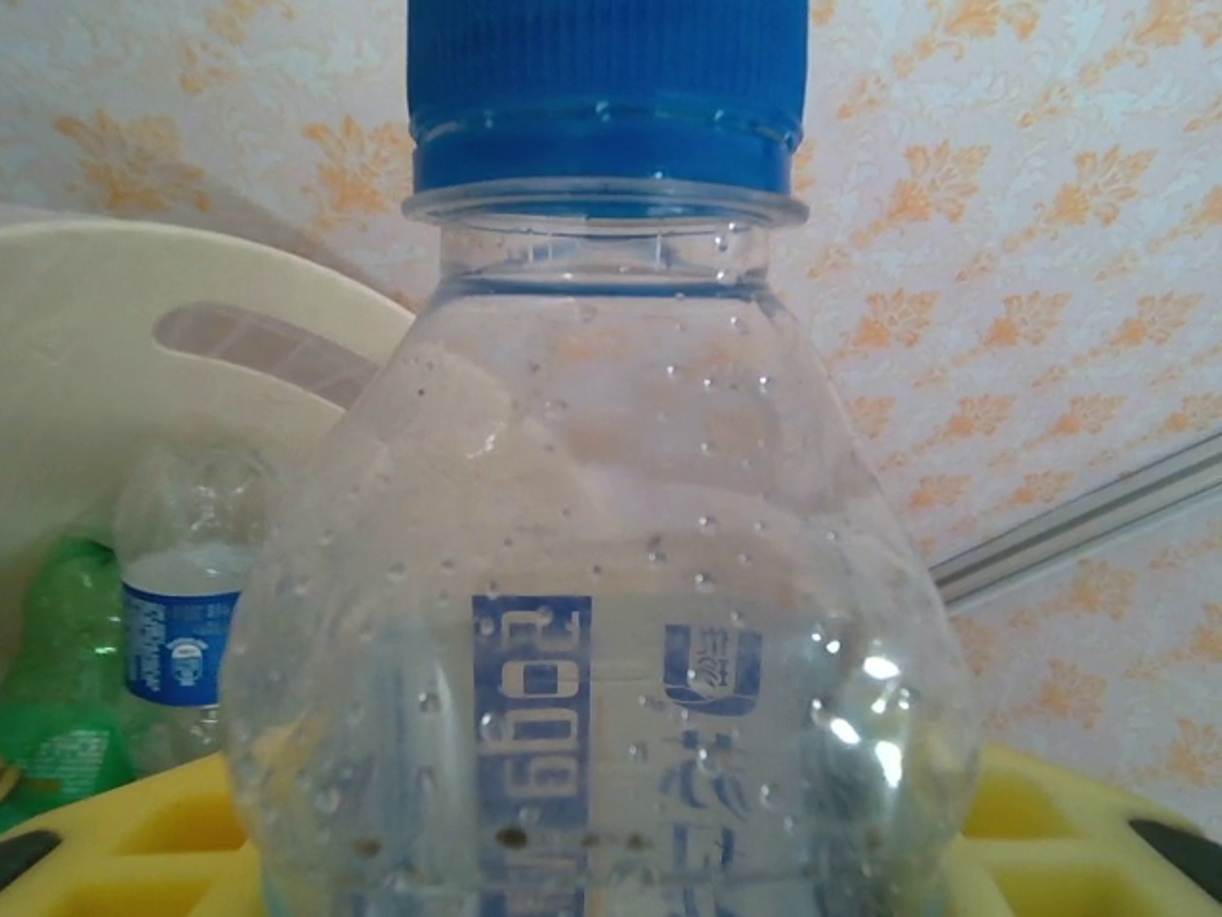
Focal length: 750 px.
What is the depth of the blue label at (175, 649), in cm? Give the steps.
Real size ≈ 3.9 cm
Endpoints: (171, 703), (180, 597)
Apparent size = √((180 − 171)² + (703 − 597)²) = 106 px
Depth = focal length × real size ÷ apparent size = 750 × 3.9 ÷ 106 = 27.6 cm
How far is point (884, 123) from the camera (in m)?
0.353
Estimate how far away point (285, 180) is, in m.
0.333
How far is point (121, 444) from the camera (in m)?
0.274
